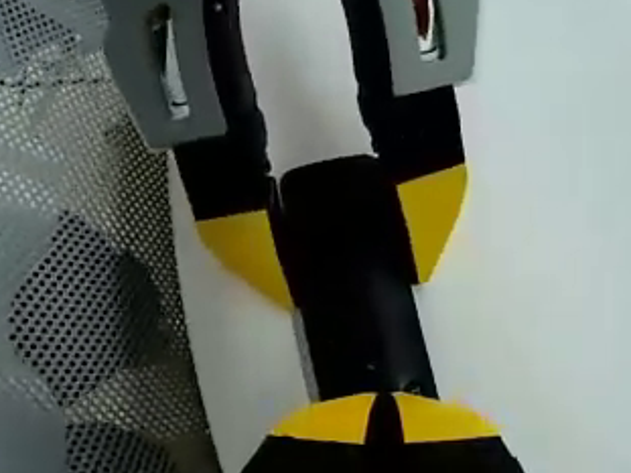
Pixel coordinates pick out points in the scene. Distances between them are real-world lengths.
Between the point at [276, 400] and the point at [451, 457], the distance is 86 mm.
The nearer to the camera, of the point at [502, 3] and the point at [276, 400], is the point at [276, 400].
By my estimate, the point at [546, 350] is 135 mm from the camera.
